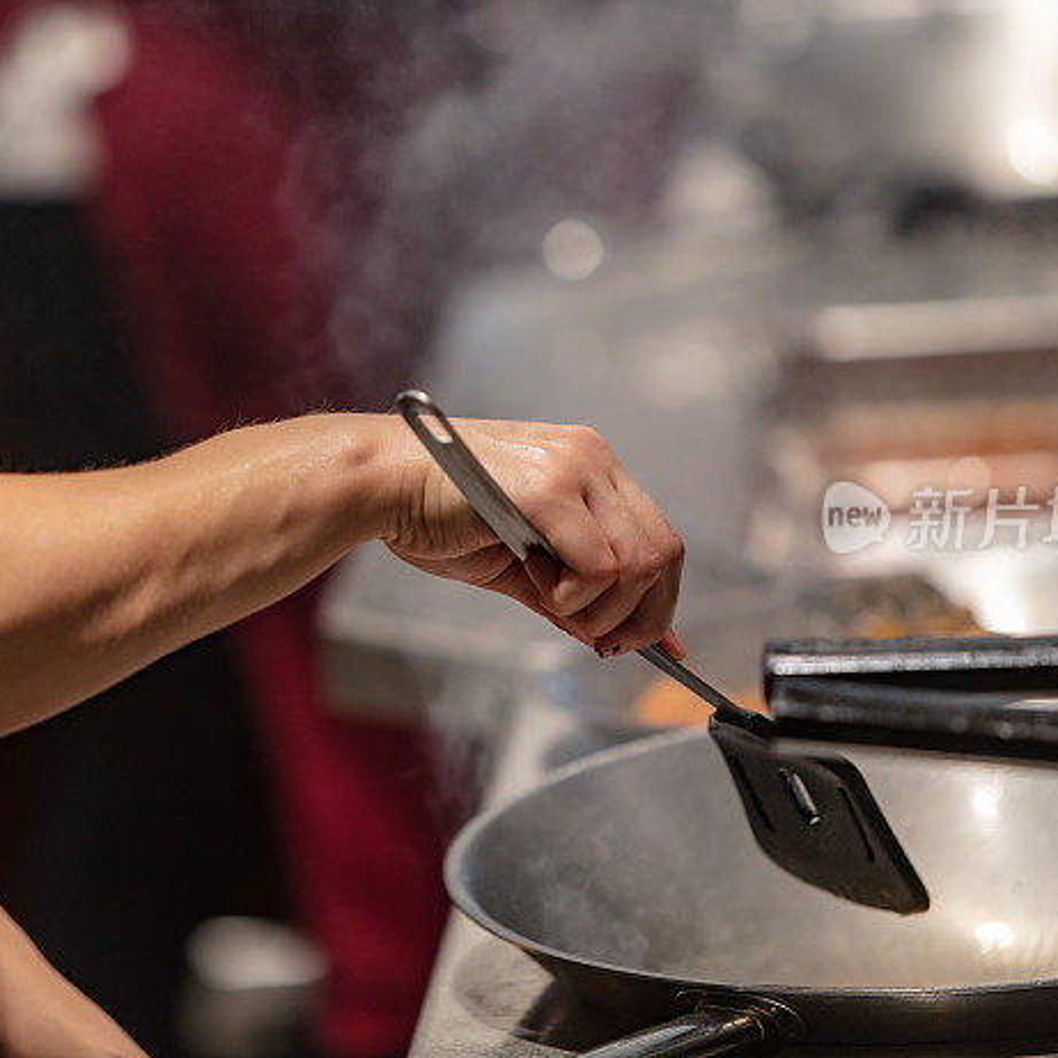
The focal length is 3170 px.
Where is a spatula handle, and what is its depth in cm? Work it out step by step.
Position in the image: (529, 535)
Edges: (395, 402), (767, 728)
Span in pixels = √((767 − 395)² + (728 − 402)²) = 495 px
Physical span ≈ 20.6 cm
Distance from the camera = focal length × physical span / span in pixels = 3170 × 20.6 / 495 = 131.9 cm
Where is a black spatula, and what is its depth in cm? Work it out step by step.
Position in the image: (767, 779)
Edges: (395, 402), (909, 912)
Span in pixels = √((909 − 395)² + (912 − 402)²) = 724 px
Physical span ≈ 31.7 cm
Distance from the camera = focal length × physical span / span in pixels = 3170 × 31.7 / 724 = 138.8 cm
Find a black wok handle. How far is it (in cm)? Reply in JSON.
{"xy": [960, 724], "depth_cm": 117.9}
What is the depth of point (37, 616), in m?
1.256
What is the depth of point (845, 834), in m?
1.392
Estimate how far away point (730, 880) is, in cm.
164.6
